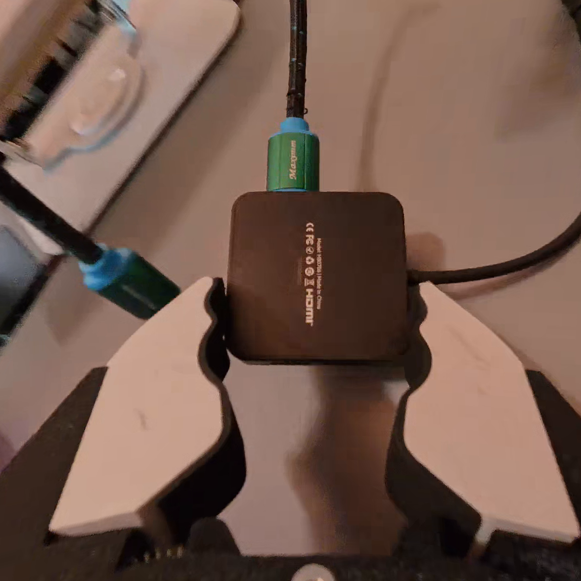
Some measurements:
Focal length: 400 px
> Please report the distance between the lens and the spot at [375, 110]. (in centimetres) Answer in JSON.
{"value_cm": 20.6}
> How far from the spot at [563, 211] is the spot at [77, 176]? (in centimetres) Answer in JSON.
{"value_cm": 32.3}
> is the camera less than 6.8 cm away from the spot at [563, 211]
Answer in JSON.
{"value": false}
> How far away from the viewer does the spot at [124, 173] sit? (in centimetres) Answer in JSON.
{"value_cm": 29.2}
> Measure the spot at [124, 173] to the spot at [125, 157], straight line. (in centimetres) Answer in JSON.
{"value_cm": 1.5}
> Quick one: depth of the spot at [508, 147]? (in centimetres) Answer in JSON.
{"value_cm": 16.3}
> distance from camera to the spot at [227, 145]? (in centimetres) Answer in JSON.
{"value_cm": 25.4}
